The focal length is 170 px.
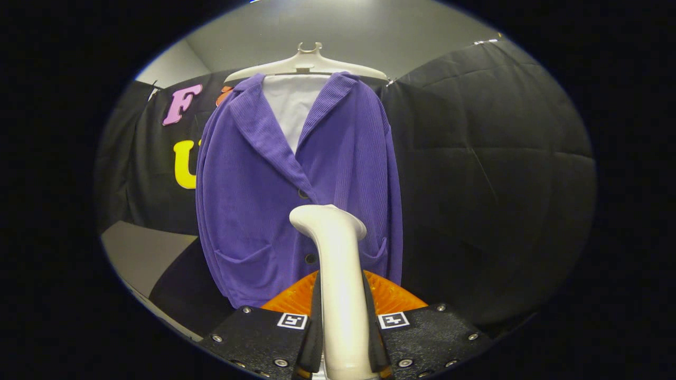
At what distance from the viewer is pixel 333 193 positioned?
277 millimetres

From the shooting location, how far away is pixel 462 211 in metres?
0.534

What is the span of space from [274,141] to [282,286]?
30.3cm

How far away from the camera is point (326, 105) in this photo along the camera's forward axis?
0.250m

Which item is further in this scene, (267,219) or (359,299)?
(267,219)

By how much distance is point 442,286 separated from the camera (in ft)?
1.877

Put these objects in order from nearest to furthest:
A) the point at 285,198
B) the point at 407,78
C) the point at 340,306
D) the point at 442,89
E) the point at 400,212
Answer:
the point at 340,306, the point at 285,198, the point at 400,212, the point at 442,89, the point at 407,78

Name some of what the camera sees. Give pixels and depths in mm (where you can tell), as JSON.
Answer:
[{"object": "jacket", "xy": [295, 190], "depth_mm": 263}, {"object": "white hanger", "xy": [306, 64]}, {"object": "white steamer handle", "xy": [338, 285], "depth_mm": 102}]

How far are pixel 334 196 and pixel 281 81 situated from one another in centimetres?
28.3

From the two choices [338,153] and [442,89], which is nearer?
[338,153]

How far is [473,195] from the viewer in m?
0.488

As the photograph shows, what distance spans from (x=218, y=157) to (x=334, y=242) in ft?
0.868

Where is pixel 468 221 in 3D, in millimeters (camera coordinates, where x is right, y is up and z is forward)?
(460, -106, 505)

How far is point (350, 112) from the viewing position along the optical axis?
26.6 centimetres

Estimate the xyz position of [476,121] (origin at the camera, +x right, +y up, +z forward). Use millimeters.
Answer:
(488, 315, 431)

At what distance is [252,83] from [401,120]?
32.89 inches

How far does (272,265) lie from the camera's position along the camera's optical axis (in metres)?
0.278

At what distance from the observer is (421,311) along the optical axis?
2.41 inches
